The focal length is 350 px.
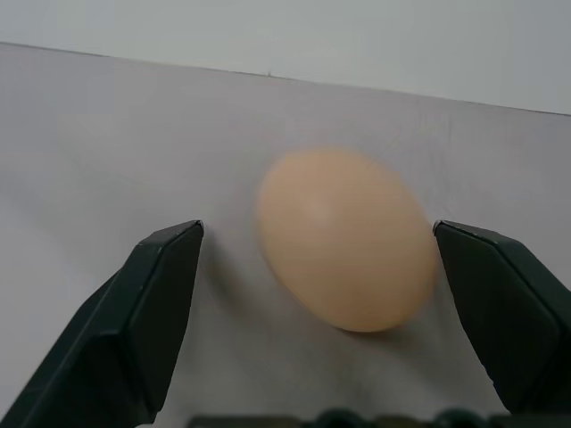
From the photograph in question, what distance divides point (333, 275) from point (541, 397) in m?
0.043

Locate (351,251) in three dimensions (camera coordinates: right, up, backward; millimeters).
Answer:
(15, -8, -79)

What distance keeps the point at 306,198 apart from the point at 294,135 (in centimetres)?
5.4

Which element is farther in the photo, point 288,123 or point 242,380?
point 288,123

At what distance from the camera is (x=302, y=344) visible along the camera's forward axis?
0.308 feet

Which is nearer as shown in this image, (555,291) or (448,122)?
(555,291)

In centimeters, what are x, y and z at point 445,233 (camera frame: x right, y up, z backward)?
(4.3, -0.5, -9.4)

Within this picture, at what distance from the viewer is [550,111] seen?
0.146 meters

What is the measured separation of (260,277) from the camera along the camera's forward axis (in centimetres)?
10.1

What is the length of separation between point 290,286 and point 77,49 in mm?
137

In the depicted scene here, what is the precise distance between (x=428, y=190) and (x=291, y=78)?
2.81 inches

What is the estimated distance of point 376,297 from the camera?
0.081 metres

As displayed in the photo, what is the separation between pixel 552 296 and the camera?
2.42 inches

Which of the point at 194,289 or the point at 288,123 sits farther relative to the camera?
the point at 288,123

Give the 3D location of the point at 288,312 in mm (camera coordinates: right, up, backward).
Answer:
(1, -27, -97)

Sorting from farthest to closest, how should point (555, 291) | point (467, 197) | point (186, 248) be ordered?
point (467, 197), point (186, 248), point (555, 291)

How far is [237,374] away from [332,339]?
26mm

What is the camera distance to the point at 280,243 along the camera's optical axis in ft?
0.298

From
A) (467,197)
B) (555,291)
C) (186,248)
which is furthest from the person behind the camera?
(467,197)

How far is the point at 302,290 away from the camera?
87 mm

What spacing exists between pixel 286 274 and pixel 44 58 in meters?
0.141

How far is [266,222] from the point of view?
0.096 meters

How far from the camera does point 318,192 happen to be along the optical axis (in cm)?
8.6
